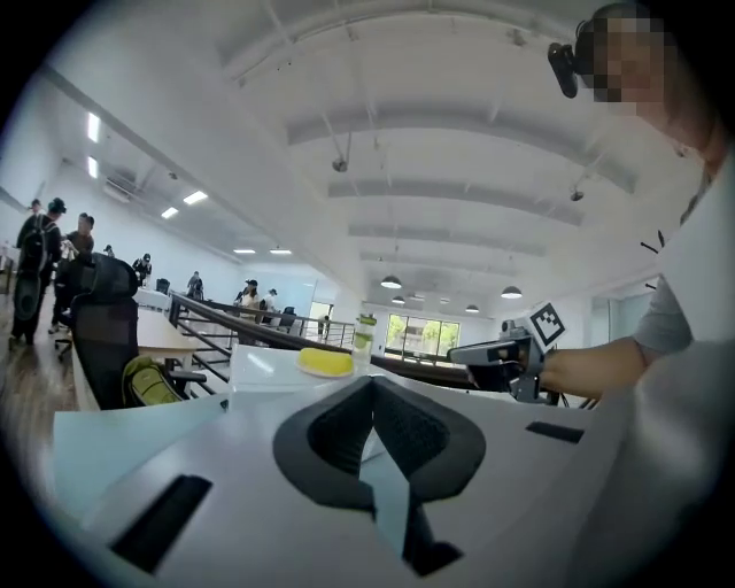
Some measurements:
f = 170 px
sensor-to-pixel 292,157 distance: 2.28 m
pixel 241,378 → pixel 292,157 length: 3.30 m
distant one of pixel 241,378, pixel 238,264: pixel 238,264
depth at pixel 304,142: 2.06 m
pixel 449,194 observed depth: 2.85 m
